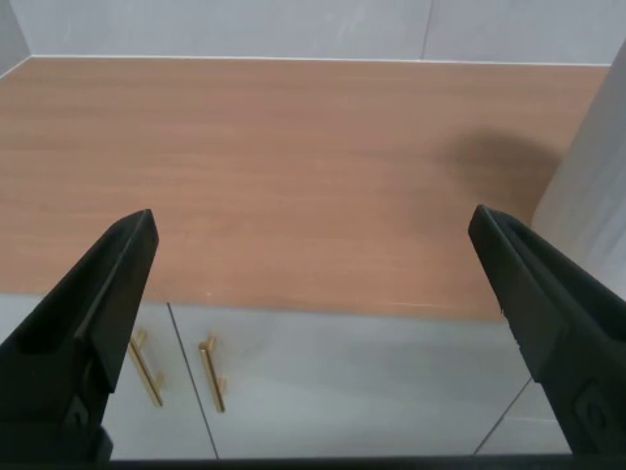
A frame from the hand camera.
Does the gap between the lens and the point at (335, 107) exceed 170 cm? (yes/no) No
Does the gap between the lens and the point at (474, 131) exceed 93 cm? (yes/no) No
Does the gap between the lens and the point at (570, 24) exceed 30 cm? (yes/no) Yes
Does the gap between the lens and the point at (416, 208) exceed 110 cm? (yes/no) No
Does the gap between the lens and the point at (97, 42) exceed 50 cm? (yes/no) Yes
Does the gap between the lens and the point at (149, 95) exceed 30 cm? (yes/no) Yes
